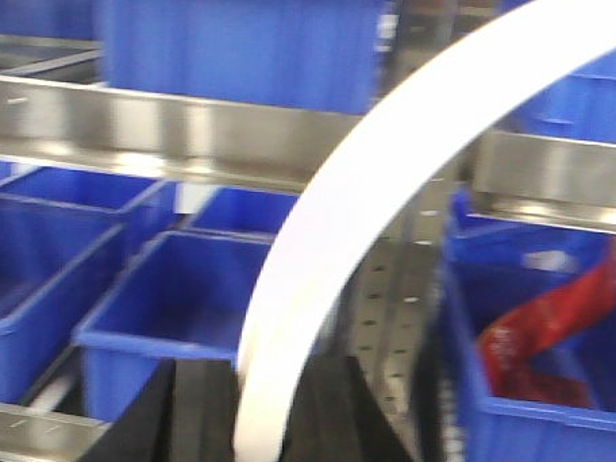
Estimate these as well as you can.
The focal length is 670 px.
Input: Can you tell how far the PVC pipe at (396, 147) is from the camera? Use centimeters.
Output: 8.9
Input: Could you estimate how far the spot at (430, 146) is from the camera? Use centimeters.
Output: 8.6
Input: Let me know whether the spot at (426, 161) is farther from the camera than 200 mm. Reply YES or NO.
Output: NO.
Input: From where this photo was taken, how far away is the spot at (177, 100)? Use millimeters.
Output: 713
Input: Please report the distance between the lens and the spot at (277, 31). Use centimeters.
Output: 78.4
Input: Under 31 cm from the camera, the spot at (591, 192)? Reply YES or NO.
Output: NO.
